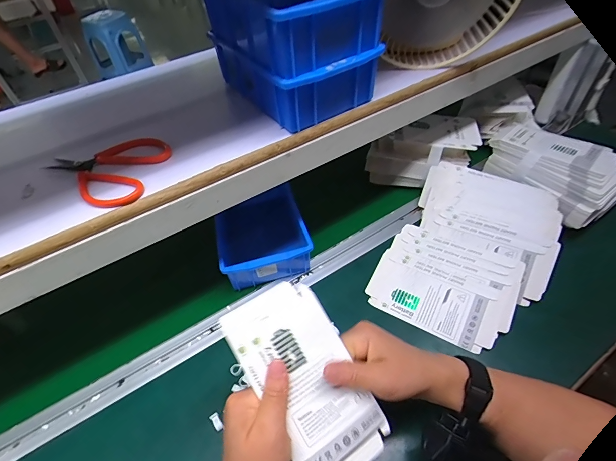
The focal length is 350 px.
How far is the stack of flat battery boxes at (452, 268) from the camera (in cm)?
52.2
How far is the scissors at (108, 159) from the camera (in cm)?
36.1
